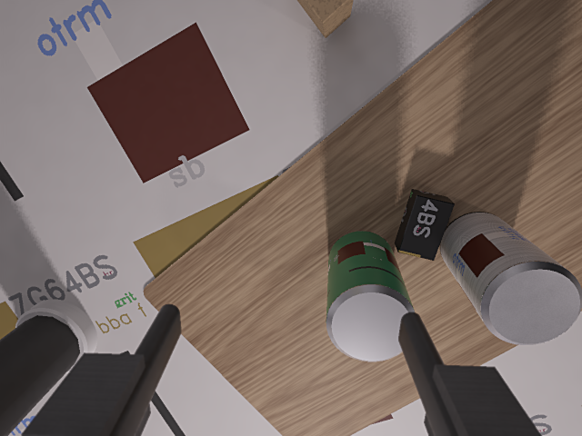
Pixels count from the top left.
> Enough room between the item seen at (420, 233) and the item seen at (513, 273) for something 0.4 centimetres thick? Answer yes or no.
yes
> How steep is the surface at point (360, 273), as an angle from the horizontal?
roughly 90 deg
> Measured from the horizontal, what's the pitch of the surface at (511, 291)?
roughly 0 deg
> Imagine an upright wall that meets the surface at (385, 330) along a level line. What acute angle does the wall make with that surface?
roughly 90 deg
